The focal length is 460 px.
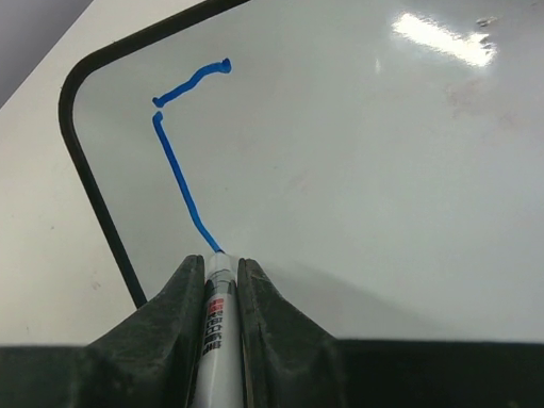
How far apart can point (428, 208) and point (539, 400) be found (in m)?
0.13

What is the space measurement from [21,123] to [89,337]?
28.3 centimetres

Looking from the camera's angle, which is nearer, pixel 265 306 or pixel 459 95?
pixel 265 306

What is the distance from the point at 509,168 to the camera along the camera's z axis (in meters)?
0.15

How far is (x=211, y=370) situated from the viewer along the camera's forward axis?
3.40 inches

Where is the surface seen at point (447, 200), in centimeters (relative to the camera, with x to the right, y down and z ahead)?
(5.7, -0.1, 15.6)

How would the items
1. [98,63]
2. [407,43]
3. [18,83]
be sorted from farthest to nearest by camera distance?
[18,83], [98,63], [407,43]

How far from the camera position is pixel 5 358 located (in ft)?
0.10

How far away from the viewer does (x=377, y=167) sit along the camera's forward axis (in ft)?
0.52

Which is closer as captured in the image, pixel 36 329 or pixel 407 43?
pixel 407 43

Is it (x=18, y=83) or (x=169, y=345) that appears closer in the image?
(x=169, y=345)

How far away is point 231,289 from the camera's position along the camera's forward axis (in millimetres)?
126

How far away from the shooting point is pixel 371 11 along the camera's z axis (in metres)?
0.15

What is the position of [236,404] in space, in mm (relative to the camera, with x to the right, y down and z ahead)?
(-6, 35, 79)

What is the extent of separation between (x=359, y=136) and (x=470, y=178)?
0.04m

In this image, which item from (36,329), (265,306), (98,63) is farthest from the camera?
(36,329)

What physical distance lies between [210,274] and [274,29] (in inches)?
3.29

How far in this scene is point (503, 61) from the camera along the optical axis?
151mm

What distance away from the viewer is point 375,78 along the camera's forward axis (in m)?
0.15

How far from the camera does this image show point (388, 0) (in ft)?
0.49

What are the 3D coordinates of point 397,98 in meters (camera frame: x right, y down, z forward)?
(0.040, -0.034, 0.152)

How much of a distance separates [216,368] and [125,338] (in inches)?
0.73

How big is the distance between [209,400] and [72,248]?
37.0 centimetres
